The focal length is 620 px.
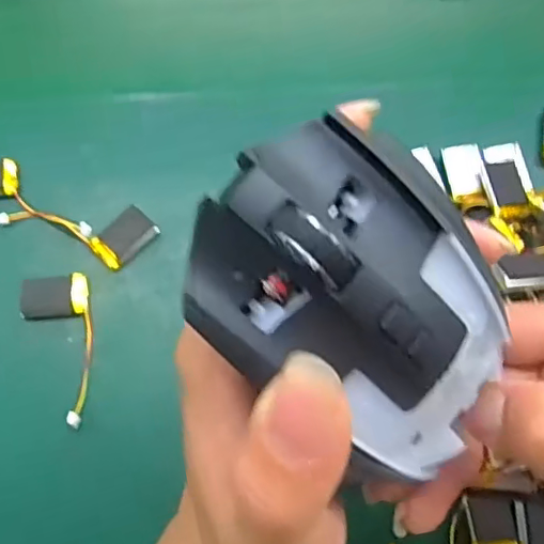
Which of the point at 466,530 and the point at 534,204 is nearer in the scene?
the point at 466,530

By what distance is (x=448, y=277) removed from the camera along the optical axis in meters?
0.15

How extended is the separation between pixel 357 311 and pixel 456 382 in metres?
0.04

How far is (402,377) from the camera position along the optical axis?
0.14 meters

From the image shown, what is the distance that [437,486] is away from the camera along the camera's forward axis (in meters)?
0.20

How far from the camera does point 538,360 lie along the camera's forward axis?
0.21 meters

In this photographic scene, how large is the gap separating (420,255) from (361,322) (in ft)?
0.07

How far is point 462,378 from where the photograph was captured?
155 millimetres

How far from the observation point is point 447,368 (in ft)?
0.49

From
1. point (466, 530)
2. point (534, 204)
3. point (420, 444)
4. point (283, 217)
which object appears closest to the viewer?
point (283, 217)

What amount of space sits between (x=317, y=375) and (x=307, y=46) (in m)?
0.33

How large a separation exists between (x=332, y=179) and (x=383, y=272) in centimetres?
2.4

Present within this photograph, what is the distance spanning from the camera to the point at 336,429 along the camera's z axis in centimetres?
12.8

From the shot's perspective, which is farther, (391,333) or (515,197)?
(515,197)

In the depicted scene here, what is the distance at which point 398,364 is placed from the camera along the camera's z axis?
142 millimetres

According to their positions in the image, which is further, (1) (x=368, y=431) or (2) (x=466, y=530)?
(2) (x=466, y=530)

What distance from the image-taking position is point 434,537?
28.6 cm

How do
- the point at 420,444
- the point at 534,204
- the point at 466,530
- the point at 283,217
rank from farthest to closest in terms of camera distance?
1. the point at 534,204
2. the point at 466,530
3. the point at 420,444
4. the point at 283,217

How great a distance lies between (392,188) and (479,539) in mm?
205

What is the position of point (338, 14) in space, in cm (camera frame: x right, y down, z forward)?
(4.5, -17.4, 40.8)

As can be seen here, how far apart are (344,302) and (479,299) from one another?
0.130ft

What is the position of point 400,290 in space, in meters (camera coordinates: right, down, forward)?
(0.028, 0.004, 0.141)

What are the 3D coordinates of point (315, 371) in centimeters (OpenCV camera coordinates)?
(0.8, 1.9, 12.5)
